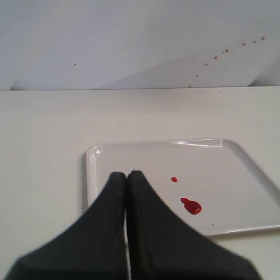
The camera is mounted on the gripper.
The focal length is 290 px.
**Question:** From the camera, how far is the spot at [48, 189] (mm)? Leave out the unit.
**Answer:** 387

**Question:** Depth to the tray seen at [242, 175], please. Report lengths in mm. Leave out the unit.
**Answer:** 429

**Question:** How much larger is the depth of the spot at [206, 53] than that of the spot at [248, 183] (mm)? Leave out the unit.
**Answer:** 252

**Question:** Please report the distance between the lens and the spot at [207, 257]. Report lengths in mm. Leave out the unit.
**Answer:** 64

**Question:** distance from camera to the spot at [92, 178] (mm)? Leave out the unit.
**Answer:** 403

